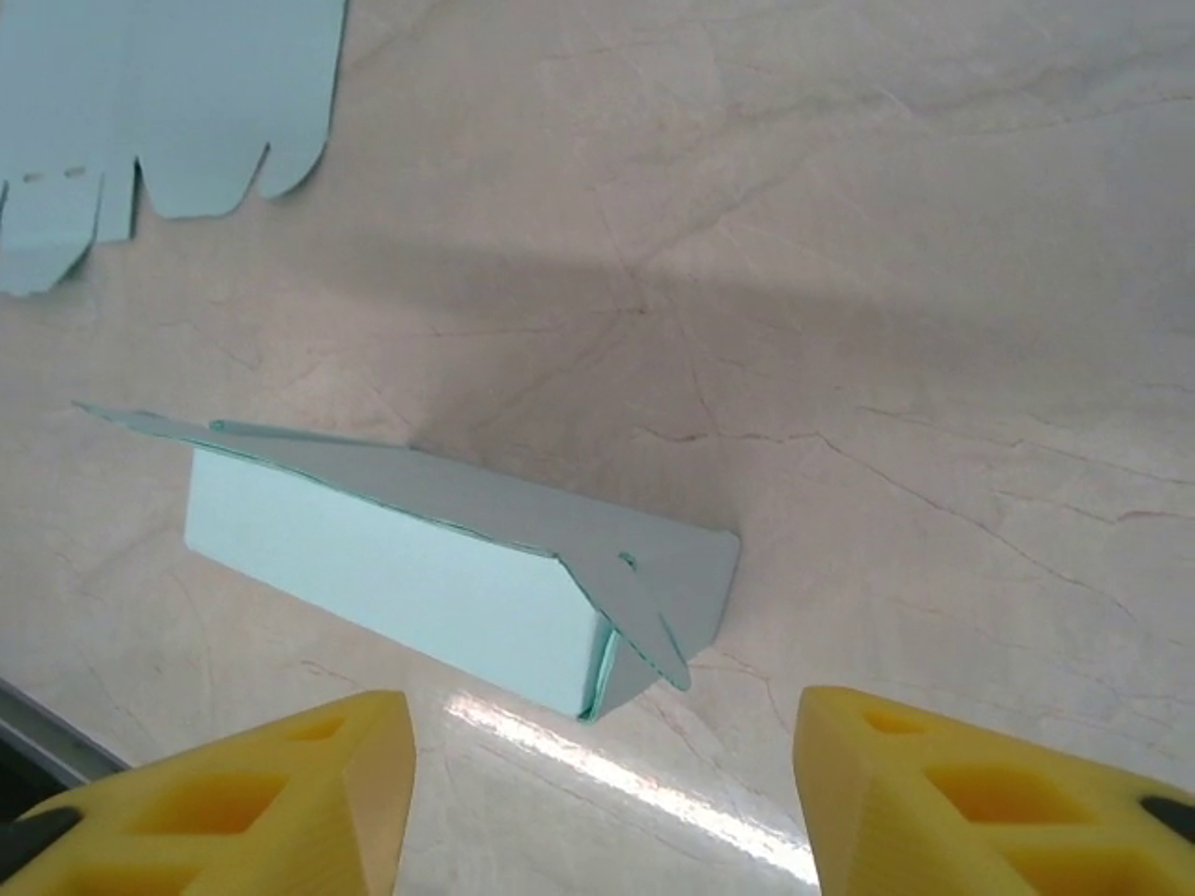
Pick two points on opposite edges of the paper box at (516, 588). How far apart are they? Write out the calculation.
Real size ~ 17.5 cm
Opposite edges: (189, 503), (711, 640)
Size in pixels = sqrt((711 - 189)**2 + (640 - 503)**2) = 540 px
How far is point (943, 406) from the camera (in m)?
0.239
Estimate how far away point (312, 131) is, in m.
0.368
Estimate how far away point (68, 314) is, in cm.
44.2
